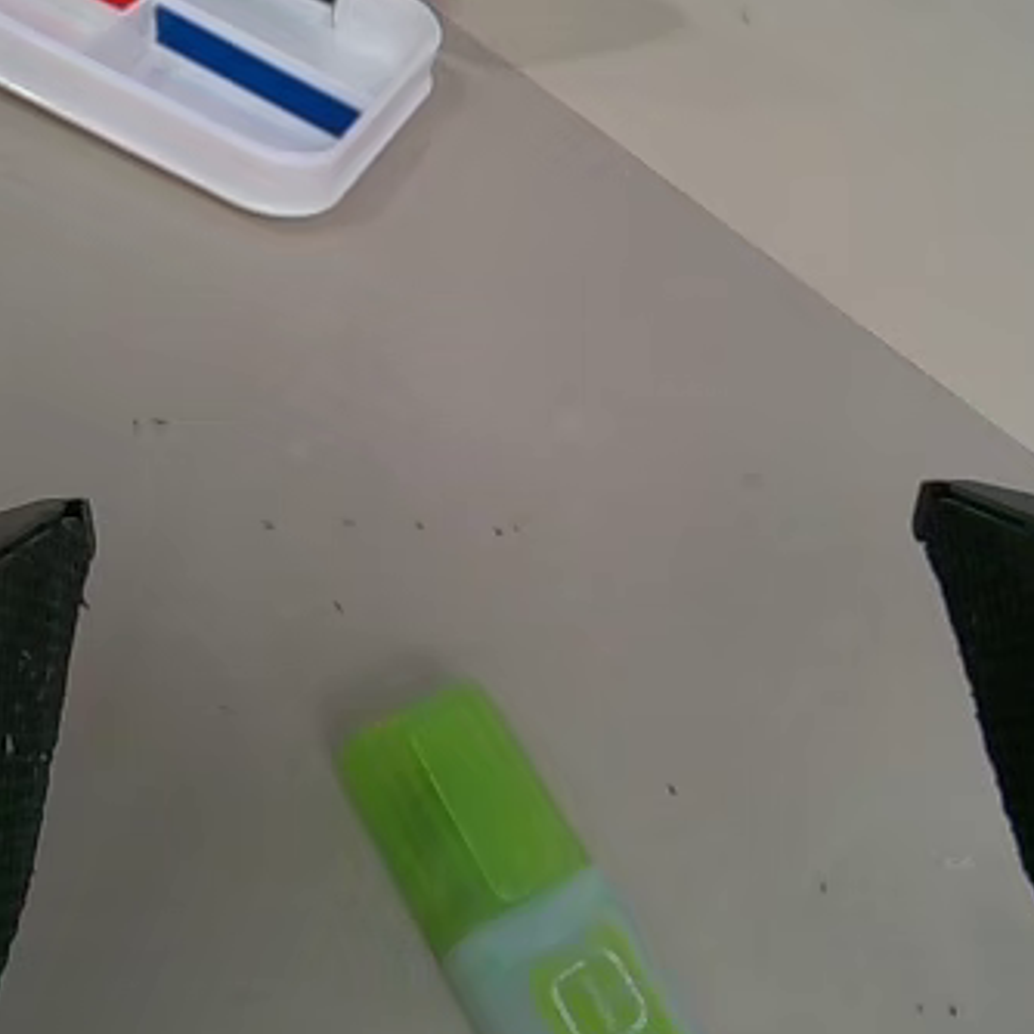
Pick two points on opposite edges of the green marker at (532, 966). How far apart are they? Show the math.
Real span ≈ 2.8 cm
Opposite edges: (464, 1005), (623, 915)
Span in the image = √((623 - 464)² + (1005 - 915)²) = 183 px
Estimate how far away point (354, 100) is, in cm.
28.2
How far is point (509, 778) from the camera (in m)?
0.19
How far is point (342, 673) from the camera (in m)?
0.20
